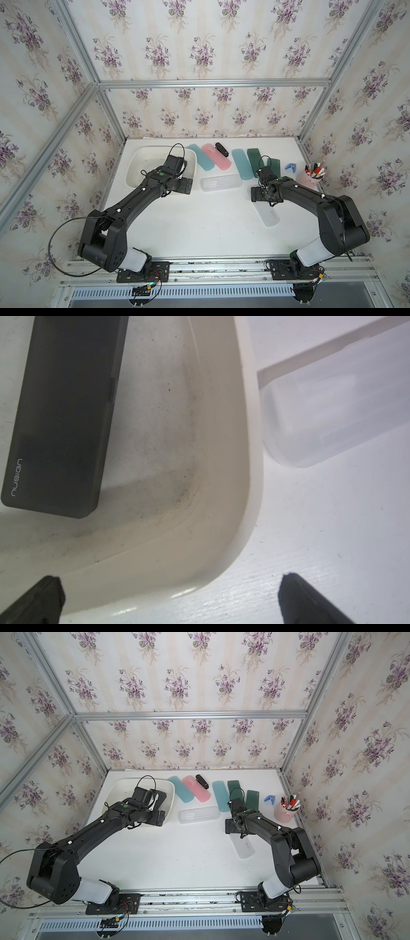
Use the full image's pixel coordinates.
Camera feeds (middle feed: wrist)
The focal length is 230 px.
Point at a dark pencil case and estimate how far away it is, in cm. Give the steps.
Location: (68, 387)
Opposite edges: (24, 376), (115, 391)
Size in the image = √((115 − 24)² + (391 − 376)²) = 92 px
Physical size ≈ 7.0 cm
Distance = focal length × physical size ÷ size in the image = 230 × 7.0 ÷ 92 = 17.5 cm
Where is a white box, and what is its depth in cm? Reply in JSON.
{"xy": [250, 423], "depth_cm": 12.7}
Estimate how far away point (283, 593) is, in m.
0.095
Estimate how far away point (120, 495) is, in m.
0.201
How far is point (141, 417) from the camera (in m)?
0.204
